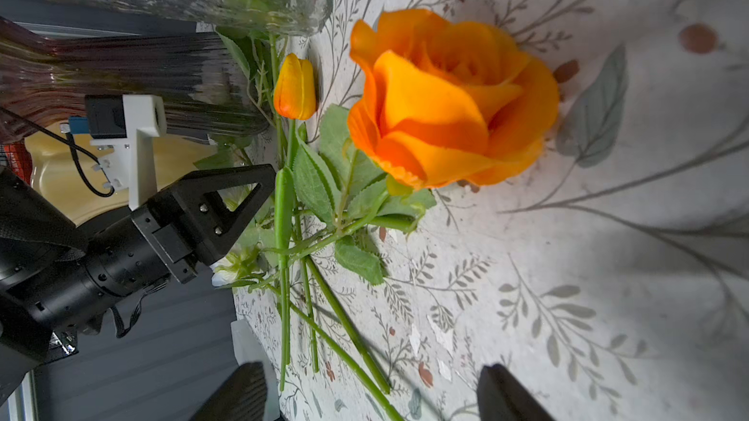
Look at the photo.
After exchanging the two side halves of this picture, would the right half contain the yellow vase?
=> Yes
Which side of the orange rose located at (453, 114), left or right, should a spoon go if it must sit between the orange rose located at (453, 114) and the yellow vase in the picture?
=> Left
